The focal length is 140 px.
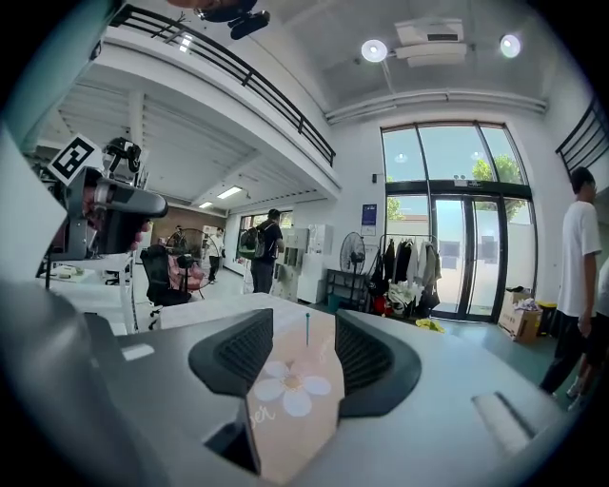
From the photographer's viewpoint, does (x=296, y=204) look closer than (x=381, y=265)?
No

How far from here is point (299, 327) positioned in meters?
0.558

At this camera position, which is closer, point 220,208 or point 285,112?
point 285,112

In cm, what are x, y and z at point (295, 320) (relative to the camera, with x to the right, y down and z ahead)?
(-4.5, 38.0, 62.8)

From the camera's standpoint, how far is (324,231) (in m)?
3.047

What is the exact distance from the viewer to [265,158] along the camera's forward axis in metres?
2.363

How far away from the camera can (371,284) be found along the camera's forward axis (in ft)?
7.923

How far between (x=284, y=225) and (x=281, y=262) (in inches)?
57.82

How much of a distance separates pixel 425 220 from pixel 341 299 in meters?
2.319

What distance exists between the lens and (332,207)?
337.8cm

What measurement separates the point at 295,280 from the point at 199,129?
3365 millimetres

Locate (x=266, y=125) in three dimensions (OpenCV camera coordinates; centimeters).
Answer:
(-50.0, -152.2, 155.1)

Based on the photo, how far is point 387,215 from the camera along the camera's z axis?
282.3 centimetres

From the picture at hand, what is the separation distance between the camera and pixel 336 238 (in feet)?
10.582

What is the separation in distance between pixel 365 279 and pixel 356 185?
2096 millimetres

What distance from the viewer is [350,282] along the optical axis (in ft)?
9.123

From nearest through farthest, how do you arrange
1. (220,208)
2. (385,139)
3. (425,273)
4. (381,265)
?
(425,273)
(381,265)
(385,139)
(220,208)

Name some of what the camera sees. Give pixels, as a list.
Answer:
- star stick [307,329]
